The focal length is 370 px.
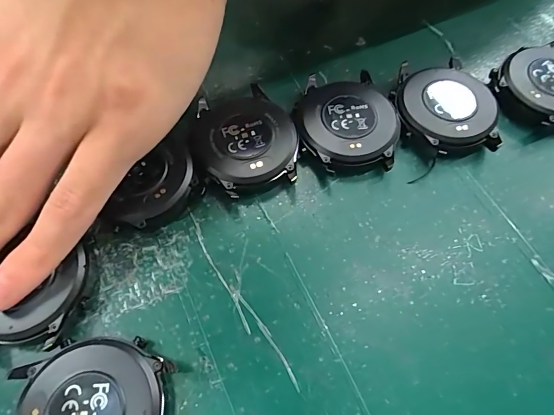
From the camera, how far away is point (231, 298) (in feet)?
0.45

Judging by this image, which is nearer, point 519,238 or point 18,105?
point 18,105

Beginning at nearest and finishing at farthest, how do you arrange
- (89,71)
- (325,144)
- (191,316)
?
(89,71) < (191,316) < (325,144)

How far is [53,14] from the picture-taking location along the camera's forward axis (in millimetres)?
111

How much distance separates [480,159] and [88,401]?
178 mm

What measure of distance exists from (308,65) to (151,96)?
9.7 cm

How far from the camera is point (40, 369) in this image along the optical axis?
0.12 m

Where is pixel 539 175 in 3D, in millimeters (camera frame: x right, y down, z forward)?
(113, -14, 160)

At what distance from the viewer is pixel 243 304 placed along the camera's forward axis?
137mm

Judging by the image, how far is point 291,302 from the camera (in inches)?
5.41

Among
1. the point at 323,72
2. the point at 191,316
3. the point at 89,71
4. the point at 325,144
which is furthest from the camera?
the point at 323,72

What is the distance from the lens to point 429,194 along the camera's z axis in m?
0.16

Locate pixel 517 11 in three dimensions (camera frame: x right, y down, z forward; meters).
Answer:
(0.136, -0.111, 0.210)

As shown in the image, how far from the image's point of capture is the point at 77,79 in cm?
11.5

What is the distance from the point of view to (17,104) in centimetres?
11.6

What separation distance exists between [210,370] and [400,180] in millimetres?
107

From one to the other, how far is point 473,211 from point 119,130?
0.457 feet

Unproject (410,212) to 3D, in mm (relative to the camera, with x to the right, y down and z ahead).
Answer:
(56, 2, 155)

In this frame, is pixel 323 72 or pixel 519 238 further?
pixel 323 72

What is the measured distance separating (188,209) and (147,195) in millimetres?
18

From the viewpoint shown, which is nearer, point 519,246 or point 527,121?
point 519,246

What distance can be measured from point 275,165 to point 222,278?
0.165 ft

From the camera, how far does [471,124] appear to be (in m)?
0.16
